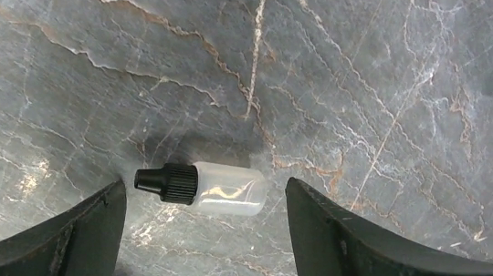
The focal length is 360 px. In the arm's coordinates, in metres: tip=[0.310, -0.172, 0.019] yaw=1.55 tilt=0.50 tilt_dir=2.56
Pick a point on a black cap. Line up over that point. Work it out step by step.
Black cap: pixel (173, 181)
Where the gripper would land: (204, 190)
Error right in the image ≈ -0.013 m
Error up in the image ≈ 0.010 m
Image right, in the arm's axes = (cos(yaw), sin(yaw)) = (cos(1.55), sin(1.55)) = (0.021, 1.000)
Image up, in the arm's axes = (-sin(yaw), cos(yaw)) = (-1.000, 0.021)
Move = error right × image right + error up × image up = -0.013 × (0.021, 1.000) + 0.010 × (-1.000, 0.021) = (-0.010, -0.013) m
Goal = tip + move = (0.310, -0.172) + (-0.010, -0.013) = (0.300, -0.185) m
Length of the move = √((-0.010)² + (-0.013)²) = 0.016 m
Lined up before moving (within 0.02 m)? 0.016 < 0.02, so yes
